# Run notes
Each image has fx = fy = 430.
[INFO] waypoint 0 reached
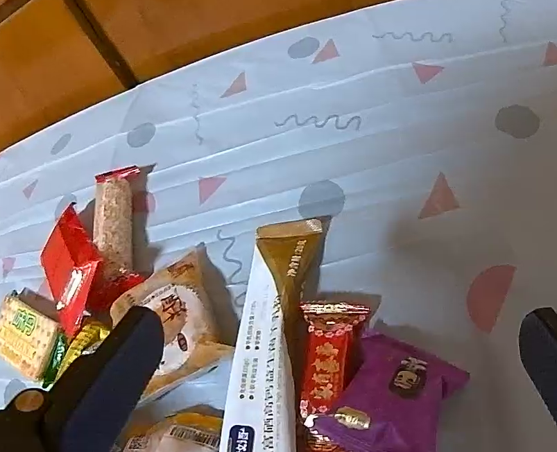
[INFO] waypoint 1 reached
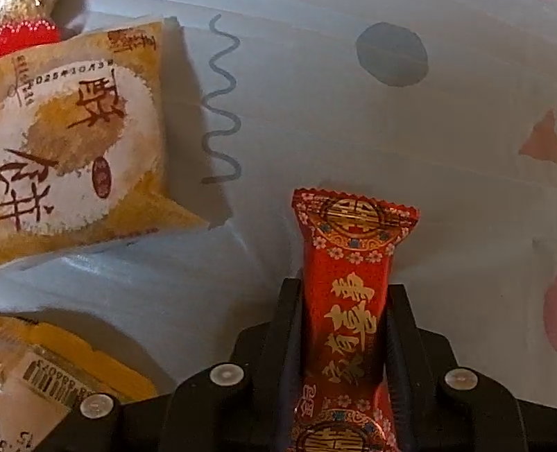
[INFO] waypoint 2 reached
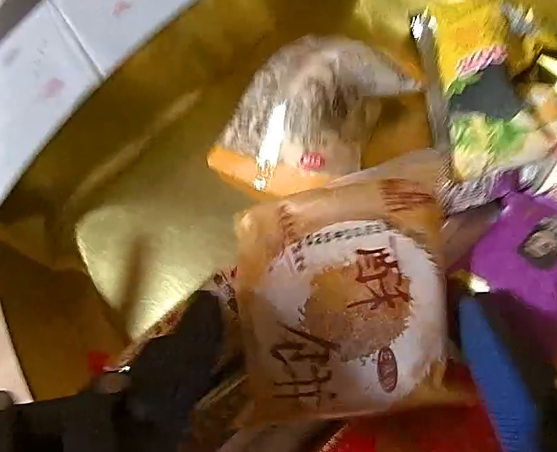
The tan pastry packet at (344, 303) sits 12 centimeters from the camera.
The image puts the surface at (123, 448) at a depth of 7 centimeters.
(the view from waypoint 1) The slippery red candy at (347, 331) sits 10 centimeters from the camera.
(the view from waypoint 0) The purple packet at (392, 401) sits 16 centimeters from the camera.
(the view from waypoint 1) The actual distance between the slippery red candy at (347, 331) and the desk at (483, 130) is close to 10 centimeters.
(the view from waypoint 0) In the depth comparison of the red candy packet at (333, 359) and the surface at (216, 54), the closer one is the red candy packet at (333, 359).
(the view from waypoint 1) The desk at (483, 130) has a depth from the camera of 15 centimeters.
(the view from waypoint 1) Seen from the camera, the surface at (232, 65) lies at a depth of 14 centimeters.
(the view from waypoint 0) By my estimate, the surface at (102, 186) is 33 centimeters from the camera.
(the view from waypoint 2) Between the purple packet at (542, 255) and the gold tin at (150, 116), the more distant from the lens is the gold tin.
